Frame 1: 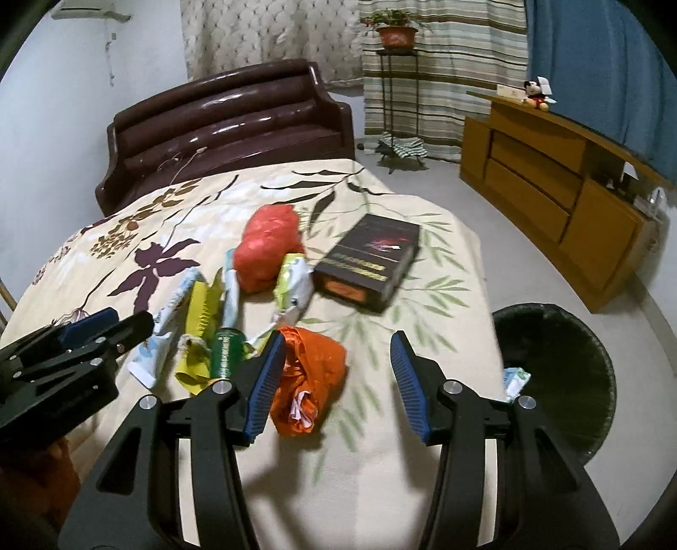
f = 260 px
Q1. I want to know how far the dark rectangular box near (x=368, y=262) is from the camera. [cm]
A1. The dark rectangular box near (x=368, y=262) sits about 18.7 centimeters away.

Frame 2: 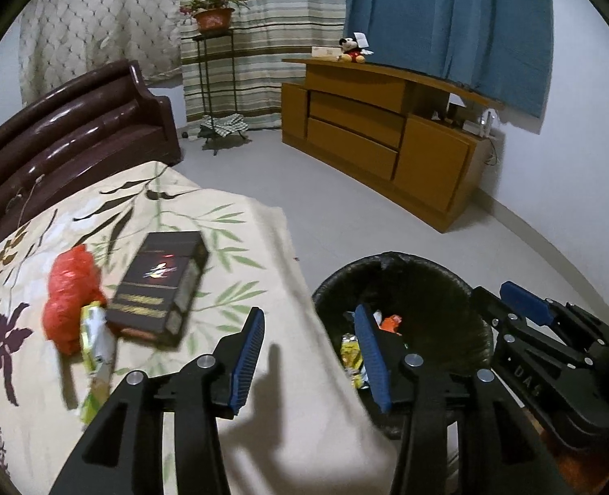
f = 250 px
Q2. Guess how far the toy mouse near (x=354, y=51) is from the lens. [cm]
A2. Around 110.4 centimeters.

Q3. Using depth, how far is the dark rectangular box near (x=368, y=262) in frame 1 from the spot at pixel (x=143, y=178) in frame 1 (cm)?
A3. It comes to 212.5 centimeters.

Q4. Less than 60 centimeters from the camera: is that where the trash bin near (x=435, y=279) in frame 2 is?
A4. yes

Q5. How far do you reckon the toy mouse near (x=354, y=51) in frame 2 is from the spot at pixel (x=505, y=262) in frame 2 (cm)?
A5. Just about 144.1 centimeters.

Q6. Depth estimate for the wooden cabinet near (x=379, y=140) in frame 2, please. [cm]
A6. Approximately 115.2 centimeters.

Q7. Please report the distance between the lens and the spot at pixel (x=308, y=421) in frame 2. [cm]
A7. It's about 10.9 centimeters away.

